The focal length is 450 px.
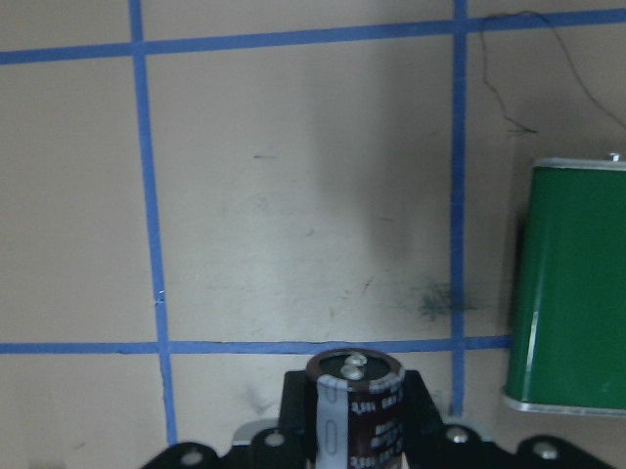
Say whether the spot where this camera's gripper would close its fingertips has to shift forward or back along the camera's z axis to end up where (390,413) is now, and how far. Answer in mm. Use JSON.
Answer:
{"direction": "back", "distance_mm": 23}

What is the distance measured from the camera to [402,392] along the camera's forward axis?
143 mm

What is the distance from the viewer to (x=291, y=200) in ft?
1.169

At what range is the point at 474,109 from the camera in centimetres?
33.6

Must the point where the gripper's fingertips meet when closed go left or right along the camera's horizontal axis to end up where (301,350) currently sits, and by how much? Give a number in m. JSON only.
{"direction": "left", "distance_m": 0.025}

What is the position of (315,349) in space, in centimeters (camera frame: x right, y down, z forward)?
(-0.2, 9.5, 37.3)

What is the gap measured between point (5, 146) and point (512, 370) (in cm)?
42.1

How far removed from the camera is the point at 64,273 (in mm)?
379

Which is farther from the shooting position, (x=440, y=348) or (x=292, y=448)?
(x=440, y=348)

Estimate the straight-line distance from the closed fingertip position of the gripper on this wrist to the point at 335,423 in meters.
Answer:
0.025

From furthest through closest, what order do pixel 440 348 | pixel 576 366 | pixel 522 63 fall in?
1. pixel 440 348
2. pixel 522 63
3. pixel 576 366

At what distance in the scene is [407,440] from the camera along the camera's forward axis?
0.140 meters

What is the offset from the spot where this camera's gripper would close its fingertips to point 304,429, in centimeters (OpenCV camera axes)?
(-1.5, -0.5, -3.8)

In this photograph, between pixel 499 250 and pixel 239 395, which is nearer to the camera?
pixel 499 250

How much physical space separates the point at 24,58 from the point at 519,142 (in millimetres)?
389

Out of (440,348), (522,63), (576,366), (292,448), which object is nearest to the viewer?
(292,448)

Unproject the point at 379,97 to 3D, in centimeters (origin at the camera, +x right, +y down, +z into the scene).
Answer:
(4.6, -10.3, 34.0)

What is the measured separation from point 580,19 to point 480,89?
8.4 centimetres

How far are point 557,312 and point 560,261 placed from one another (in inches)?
1.27

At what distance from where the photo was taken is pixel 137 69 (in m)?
0.351

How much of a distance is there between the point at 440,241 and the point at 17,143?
349 mm

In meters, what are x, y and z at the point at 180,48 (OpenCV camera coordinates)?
(-0.105, -0.142, 0.346)

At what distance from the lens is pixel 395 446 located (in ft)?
0.459

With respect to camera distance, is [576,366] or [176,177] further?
[176,177]

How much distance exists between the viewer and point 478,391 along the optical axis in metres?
0.367

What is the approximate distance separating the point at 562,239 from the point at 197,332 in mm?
281

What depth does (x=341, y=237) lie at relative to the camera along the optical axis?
35.8 centimetres
